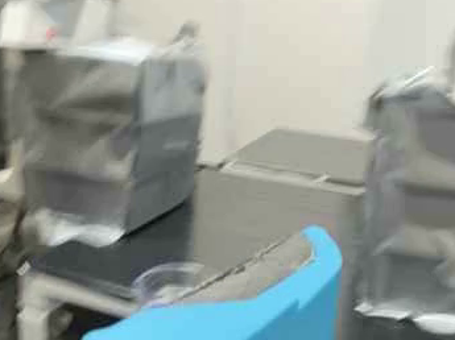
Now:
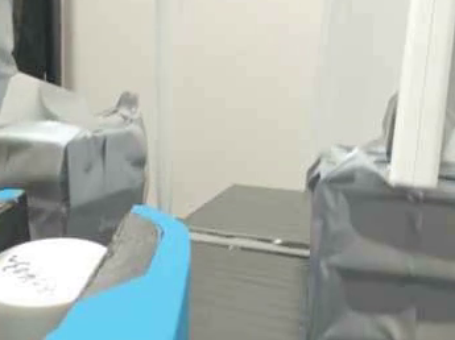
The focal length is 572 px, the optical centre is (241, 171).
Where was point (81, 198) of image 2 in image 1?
[151, 116]
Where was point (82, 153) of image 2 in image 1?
[153, 74]
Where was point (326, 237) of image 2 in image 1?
[387, 155]
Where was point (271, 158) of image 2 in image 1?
[312, 108]
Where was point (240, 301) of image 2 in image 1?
[292, 224]
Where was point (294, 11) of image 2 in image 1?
out of view
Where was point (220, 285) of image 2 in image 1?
[272, 210]
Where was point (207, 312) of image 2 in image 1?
[262, 231]
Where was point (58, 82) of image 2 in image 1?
hidden
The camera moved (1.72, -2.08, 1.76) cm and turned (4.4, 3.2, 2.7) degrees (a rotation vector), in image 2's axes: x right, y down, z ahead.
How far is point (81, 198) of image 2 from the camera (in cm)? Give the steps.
In image 1: (151, 116)
Lens distortion: small
With the camera's turn undone = (151, 116) rotated by (-4.4, -3.2, -2.7) degrees = (117, 165)
Disparity in x = 117 - 81 = 36 px
Pixels from centre = 117 - 241 = -124 px
Depth = (focal length · move right - pixels from centre · move ahead) / disparity = (572 · 1.72 - (-124) · 1.76) / 36 = (983.84 - (-218.24)) / 36 = 1202.08 / 36 = 33.4 cm
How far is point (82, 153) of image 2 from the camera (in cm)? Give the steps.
In image 1: (153, 74)
Lens distortion: small
With the camera's turn undone = (153, 74) rotated by (-4.4, -3.2, -2.7) degrees = (118, 123)
Disparity in x = 118 - 82 = 36 px
Pixels from centre = 118 - 241 = -123 px
Depth = (focal length · move right - pixels from centre · move ahead) / disparity = (572 · 1.72 - (-123) · 1.76) / 36 = (983.84 - (-216.48)) / 36 = 1200.32 / 36 = 33.3 cm
